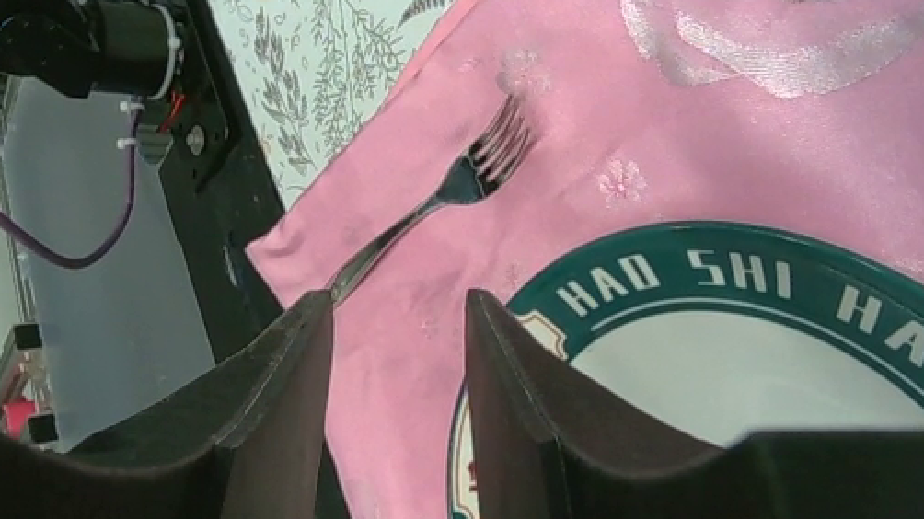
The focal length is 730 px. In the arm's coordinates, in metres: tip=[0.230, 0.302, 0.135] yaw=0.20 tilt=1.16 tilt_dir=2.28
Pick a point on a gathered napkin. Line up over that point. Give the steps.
Gathered napkin: at (731, 11)
Spot straight below the gripper: (655, 288)
Gap right in the image ~ 0.023 m
Gap up in the image ~ 0.079 m
Image right, in the arm's axes = (cos(yaw), sin(yaw)) = (cos(0.20), sin(0.20)) = (0.980, 0.199)
Image up, in the arm's axes = (-sin(yaw), cos(yaw)) = (-0.199, 0.980)
Move = gap right * image right + gap up * image up = 0.023 * (0.980, 0.199) + 0.079 * (-0.199, 0.980) = (0.007, 0.082) m
New position = tip + move = (0.230, 0.302) + (0.007, 0.082) = (0.237, 0.384) m
Distance to move = sqrt(0.007**2 + 0.082**2) = 0.082 m
Lined up already (within 0.02 m)? 0.082 >= 0.02, so no
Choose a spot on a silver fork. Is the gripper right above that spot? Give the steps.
Silver fork: at (499, 149)
Spot straight below the gripper: (655, 288)
Gap right in the image ~ -0.071 m
Gap up in the image ~ 0.050 m
Image right, in the arm's axes = (cos(yaw), sin(yaw)) = (cos(0.20), sin(0.20)) = (0.980, 0.199)
Image up, in the arm's axes = (-sin(yaw), cos(yaw)) = (-0.199, 0.980)
Move = gap right * image right + gap up * image up = -0.071 * (0.980, 0.199) + 0.050 * (-0.199, 0.980) = (-0.080, 0.035) m
New position = tip + move = (0.230, 0.302) + (-0.080, 0.035) = (0.150, 0.337) m
Distance to move = sqrt((-0.080)**2 + 0.035**2) = 0.087 m
Lined up (within 0.02 m)? 0.087 >= 0.02, so no
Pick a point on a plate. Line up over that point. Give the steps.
Plate: at (727, 328)
Spot straight below the gripper: (655, 288)
Gap right in the image ~ 0.019 m
Gap up in the image ~ -0.011 m
Image right, in the arm's axes = (cos(yaw), sin(yaw)) = (cos(0.20), sin(0.20)) = (0.980, 0.199)
Image up, in the arm's axes = (-sin(yaw), cos(yaw)) = (-0.199, 0.980)
Move = gap right * image right + gap up * image up = 0.019 * (0.980, 0.199) + (-0.011) * (-0.199, 0.980) = (0.021, -0.007) m
New position = tip + move = (0.230, 0.302) + (0.021, -0.007) = (0.251, 0.295) m
Distance to move = sqrt(0.021**2 + (-0.007)**2) = 0.022 m
Lined up already (within 0.02 m)? 0.022 >= 0.02, so no
